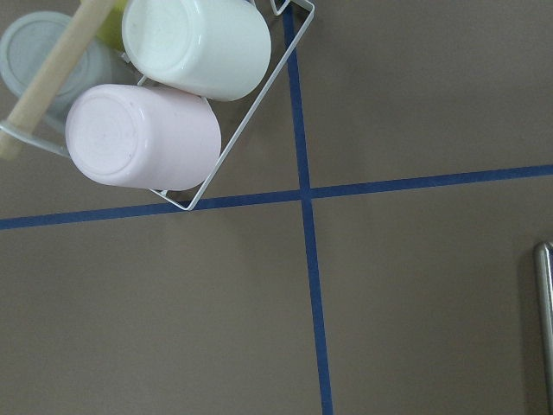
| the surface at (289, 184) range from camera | 38.1 centimeters. |
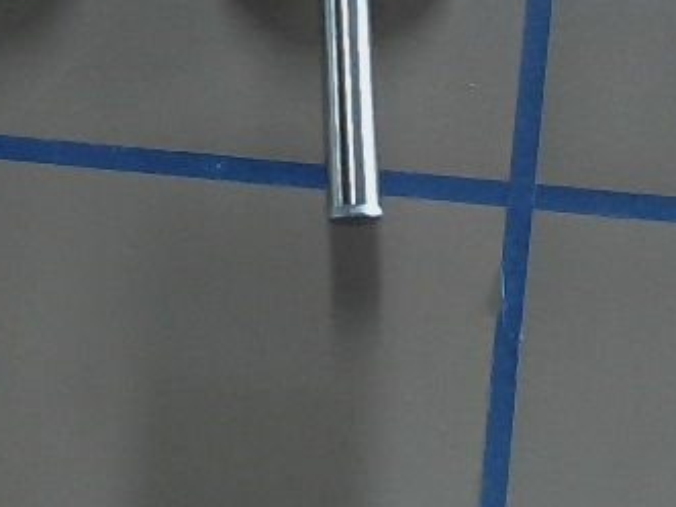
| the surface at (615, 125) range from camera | 35.6 centimeters. |
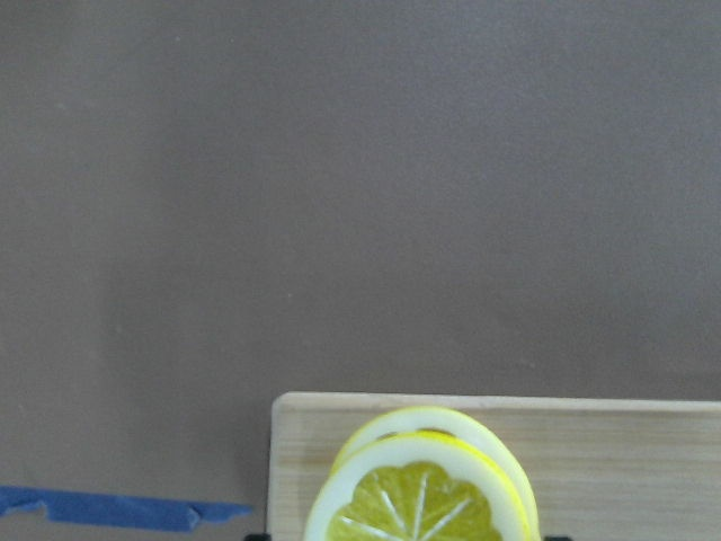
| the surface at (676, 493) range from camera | 15.5 centimeters. |
